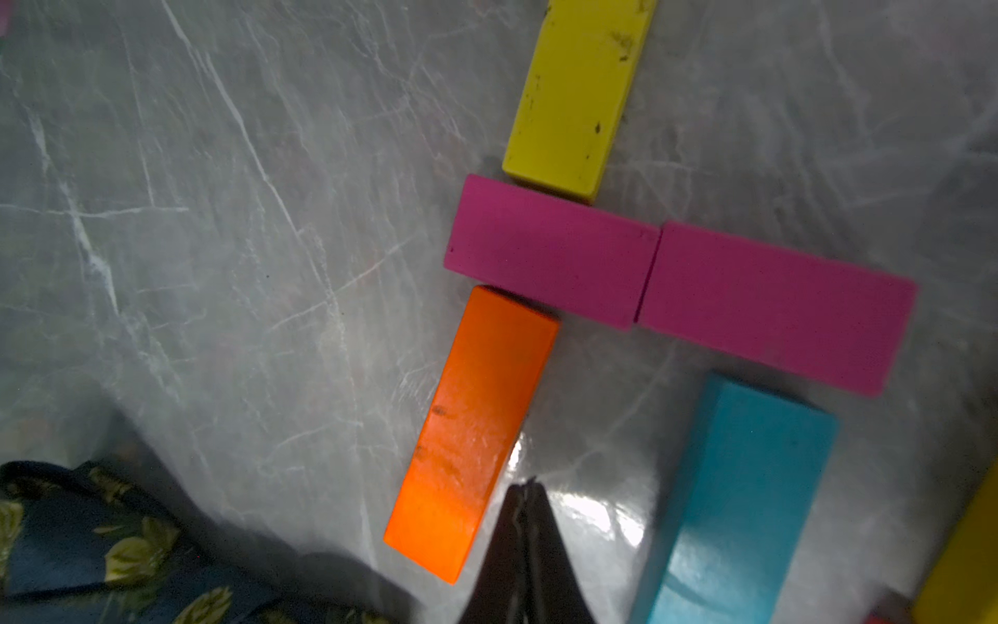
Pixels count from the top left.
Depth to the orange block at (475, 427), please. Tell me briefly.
About 110 millimetres.
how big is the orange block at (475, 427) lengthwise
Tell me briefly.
It measures roughly 88 millimetres.
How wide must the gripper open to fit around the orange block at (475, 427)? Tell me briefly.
Just about 29 millimetres.
